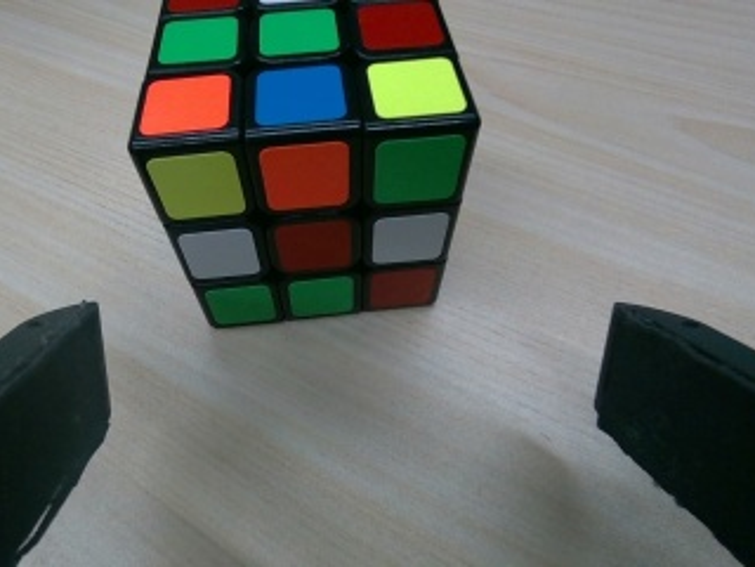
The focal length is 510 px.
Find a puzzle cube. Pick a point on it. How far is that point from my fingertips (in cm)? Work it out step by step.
Where the fingertips would meet: pixel (346, 313), depth ≈ 11.2 cm
Puzzle cube: pixel (305, 128), depth ≈ 8.4 cm
Ahead = object depth - fingertip depth = 8.4 - 11.2 = -2.8 cm
Right of the fingertips ≈ -0.9 cm
Down from the fingertips ≈ -3.2 cm
Straight-line distance = √(ahead² + right² + down²) = √((-2.8)² + (-0.9)² + (-3.2)²) = 4.3 cm
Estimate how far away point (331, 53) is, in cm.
8.2
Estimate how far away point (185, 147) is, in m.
0.079
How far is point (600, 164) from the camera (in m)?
0.151
